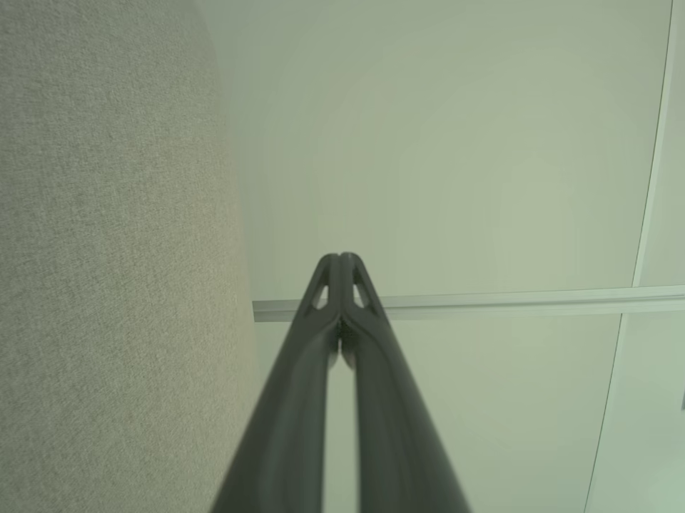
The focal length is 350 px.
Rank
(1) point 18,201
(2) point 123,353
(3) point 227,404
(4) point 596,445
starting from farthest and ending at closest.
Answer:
(4) point 596,445 > (3) point 227,404 > (2) point 123,353 > (1) point 18,201

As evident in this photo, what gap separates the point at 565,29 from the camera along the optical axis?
2.287ft

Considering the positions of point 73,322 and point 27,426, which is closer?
point 27,426

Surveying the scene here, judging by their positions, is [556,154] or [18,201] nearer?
[18,201]

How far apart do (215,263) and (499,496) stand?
1.156 metres

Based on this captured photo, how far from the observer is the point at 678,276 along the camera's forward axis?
84.8 cm

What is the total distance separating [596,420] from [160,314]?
46.09 inches

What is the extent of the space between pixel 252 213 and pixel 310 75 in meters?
0.333

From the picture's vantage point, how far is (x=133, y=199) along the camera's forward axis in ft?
0.803

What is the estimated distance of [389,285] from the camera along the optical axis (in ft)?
2.877

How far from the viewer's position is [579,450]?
1.007m

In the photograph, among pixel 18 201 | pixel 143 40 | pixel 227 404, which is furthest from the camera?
pixel 227 404

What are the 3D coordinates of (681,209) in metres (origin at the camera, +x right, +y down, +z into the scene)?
(0.780, -0.109, 0.799)

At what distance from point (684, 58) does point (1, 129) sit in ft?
3.603

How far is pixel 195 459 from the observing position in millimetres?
322

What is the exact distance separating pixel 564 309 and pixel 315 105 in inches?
30.59

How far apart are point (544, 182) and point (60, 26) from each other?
86.8cm

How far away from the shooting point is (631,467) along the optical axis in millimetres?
1026

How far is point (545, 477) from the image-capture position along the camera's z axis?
1038 mm

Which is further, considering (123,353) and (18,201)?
(123,353)

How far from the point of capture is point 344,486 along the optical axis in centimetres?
106.0

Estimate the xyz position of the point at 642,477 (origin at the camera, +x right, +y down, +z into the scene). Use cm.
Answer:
(89.3, 66.1, 103.8)

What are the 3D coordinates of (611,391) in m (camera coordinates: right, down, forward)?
(0.722, 0.363, 0.948)
